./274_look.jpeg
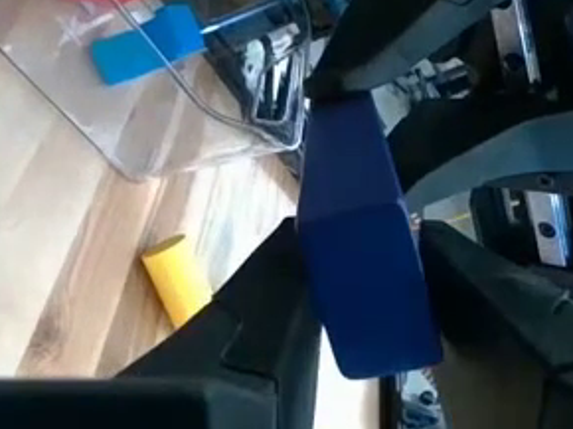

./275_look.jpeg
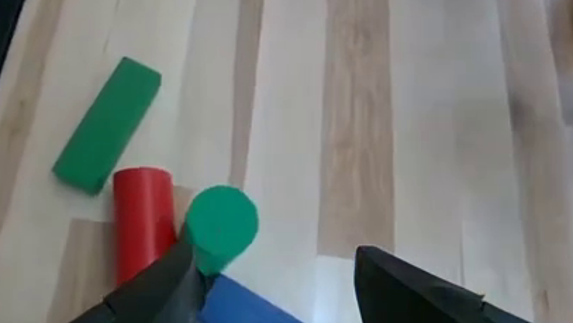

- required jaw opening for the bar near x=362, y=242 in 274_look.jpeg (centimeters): 1.5
